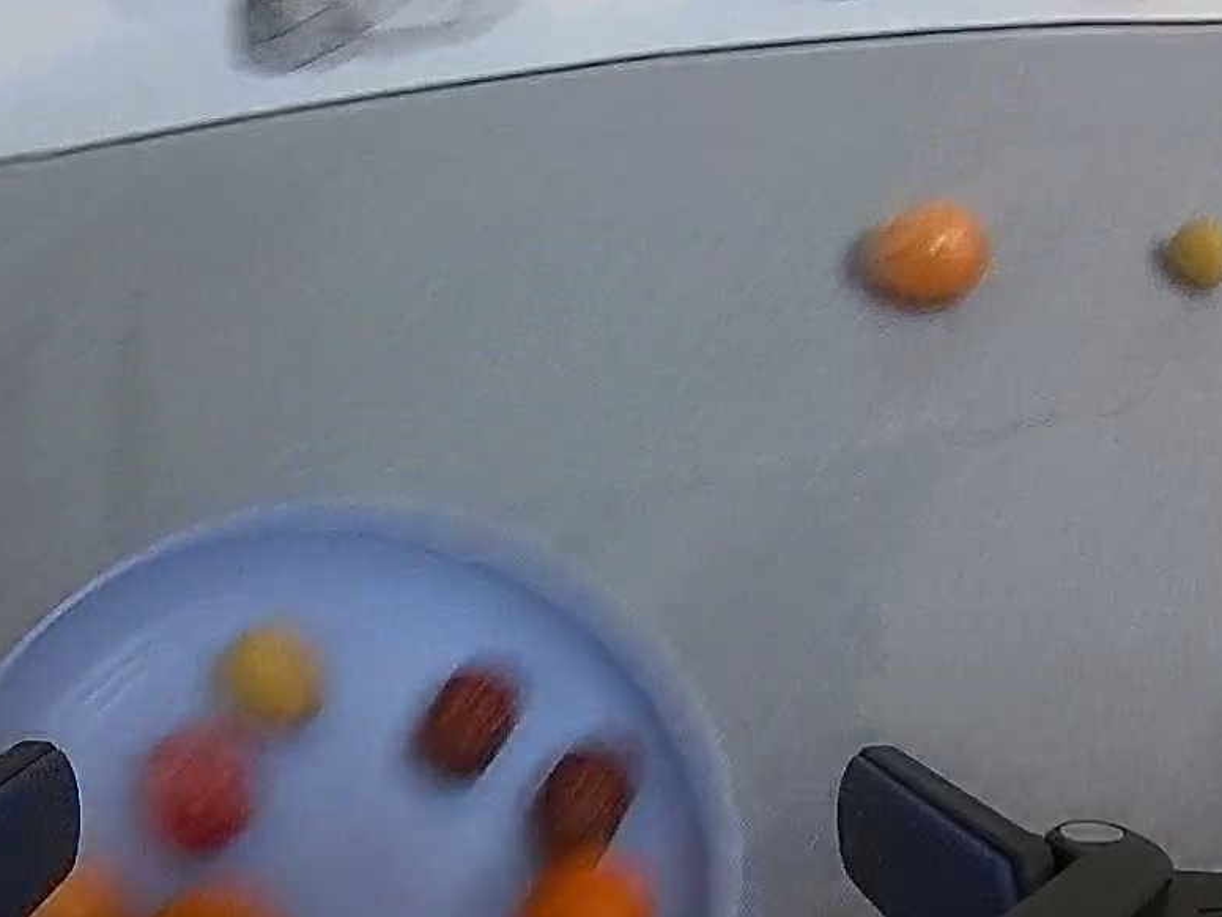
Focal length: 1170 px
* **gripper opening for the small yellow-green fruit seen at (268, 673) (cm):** 2.7
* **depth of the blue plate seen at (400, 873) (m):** 0.275
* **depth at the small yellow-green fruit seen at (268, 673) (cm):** 29.2
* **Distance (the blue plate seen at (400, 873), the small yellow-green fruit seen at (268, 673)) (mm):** 61
